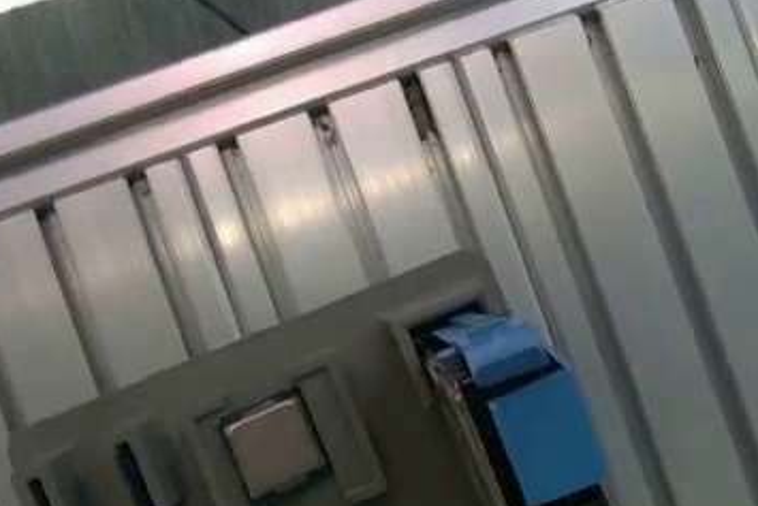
Q: If a tape measure were stretched from the processor chip at x=270, y=447 to the blue bracket, which way would it unroll in the image, left or right? Return JSON.
A: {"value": "right"}
Q: Would lifting the blue bracket straight up in the picture leave it on the right side of the image? Return JSON.
A: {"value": "yes"}
